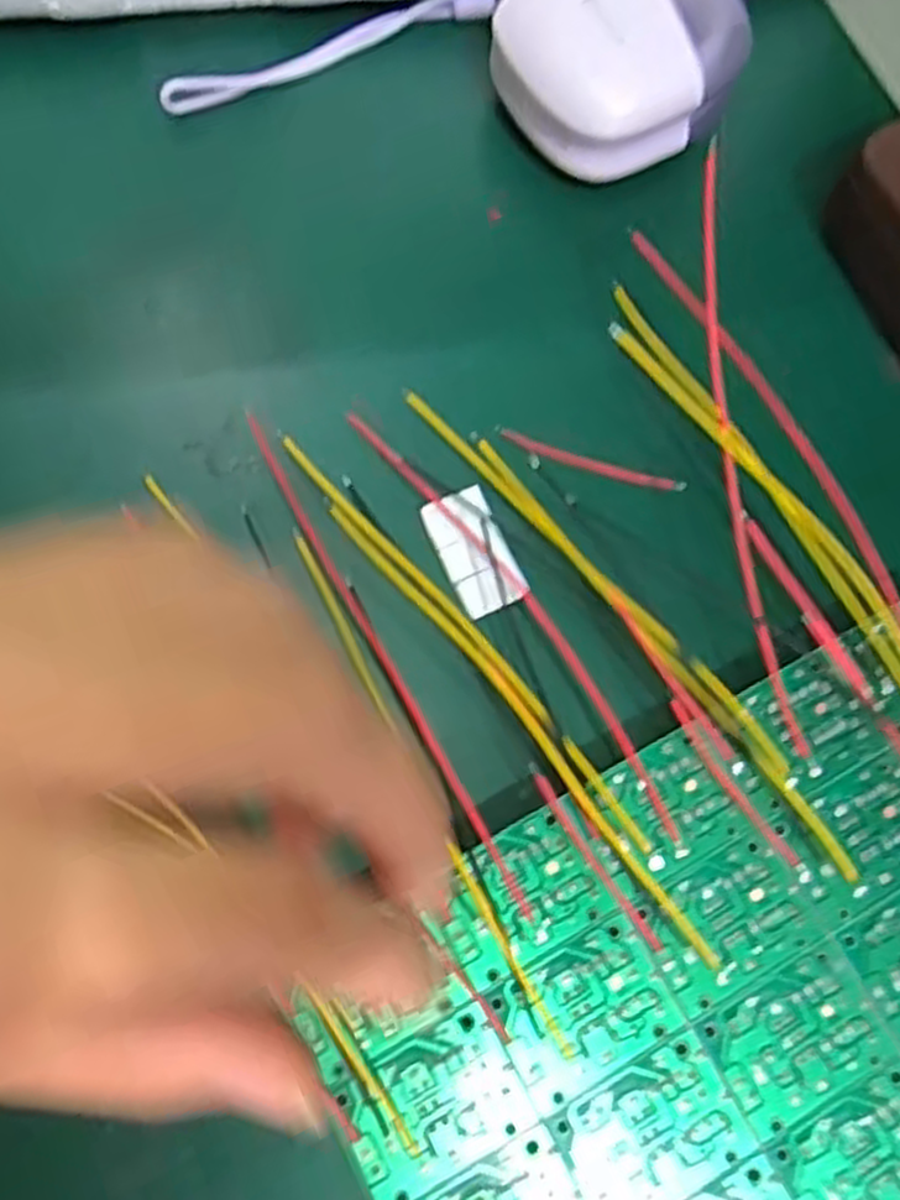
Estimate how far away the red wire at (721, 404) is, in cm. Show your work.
Endpoints: (709, 146), (798, 751)
True span ≈ 13.4 cm
Span in pixels = √((798 − 709)² + (751 − 146)²) = 612 px
Focal length ≈ 940 px
Depth = focal length × true span ÷ span in pixels = 940 × 13.4 ÷ 612 = 20.6 cm
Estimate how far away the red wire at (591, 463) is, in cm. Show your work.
Endpoints: (498, 433), (681, 489)
True span ≈ 4.7 cm
Span in pixels = √((681 − 498)² + (489 − 433)²) = 191 px
Depth = focal length × true span ÷ span in pixels = 940 × 4.7 ÷ 191 = 23.1 cm
